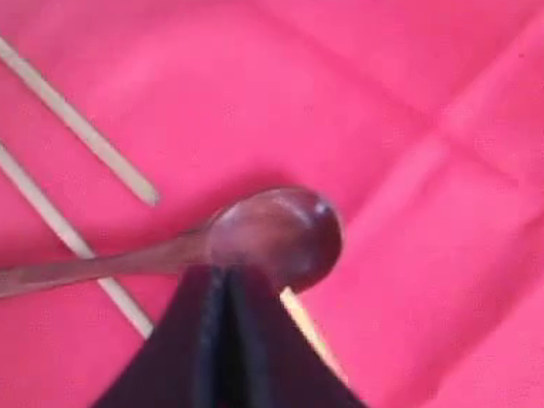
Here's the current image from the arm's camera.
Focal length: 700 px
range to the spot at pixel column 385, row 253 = 26.2 cm
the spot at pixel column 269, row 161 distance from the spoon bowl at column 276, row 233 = 3.2 cm
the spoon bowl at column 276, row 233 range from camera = 25.8 cm
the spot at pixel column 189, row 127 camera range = 28.1 cm
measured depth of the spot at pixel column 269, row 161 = 27.4 cm
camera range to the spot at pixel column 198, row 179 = 27.6 cm
